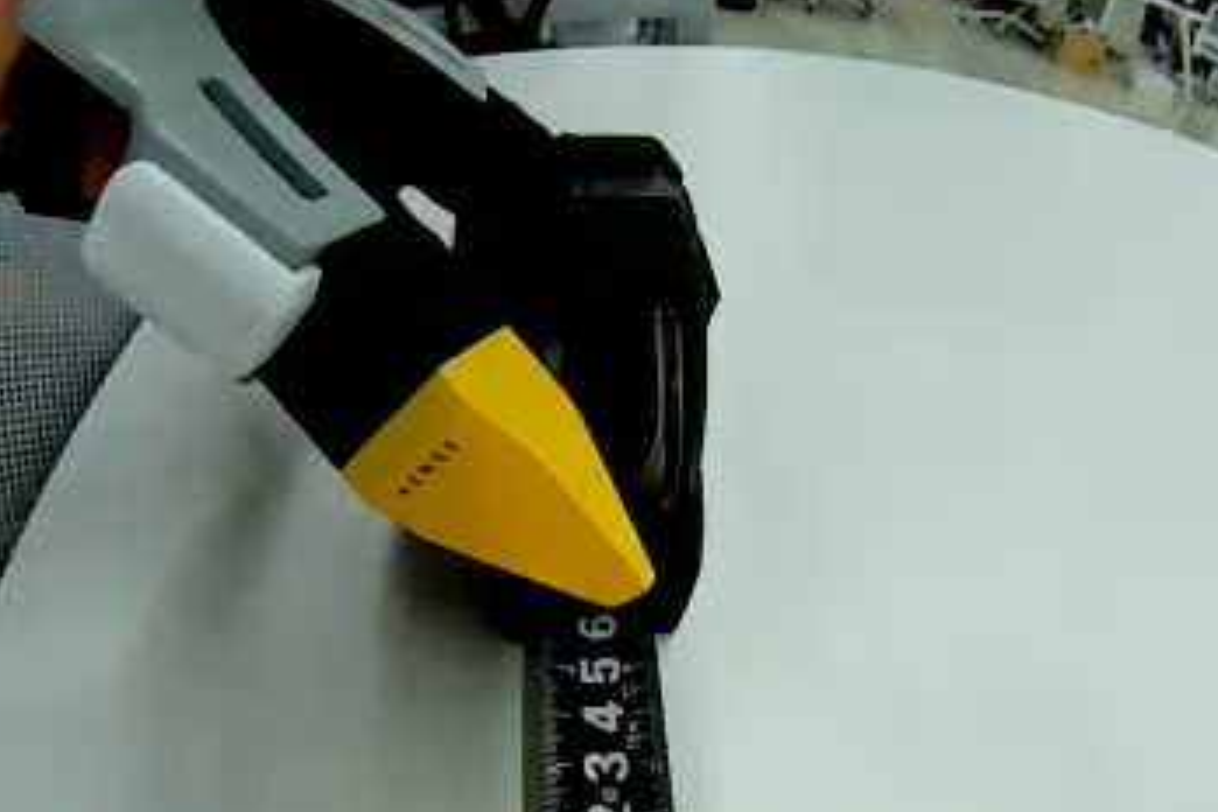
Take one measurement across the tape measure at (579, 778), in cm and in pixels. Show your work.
Actual span ≈ 2.3 cm
Edge pixels: (531, 782), (667, 773)
Span in the image = √((667 - 531)² + (782 - 773)²) = 136 px
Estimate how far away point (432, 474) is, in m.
0.106
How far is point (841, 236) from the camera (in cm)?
26.9
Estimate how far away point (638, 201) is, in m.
0.127
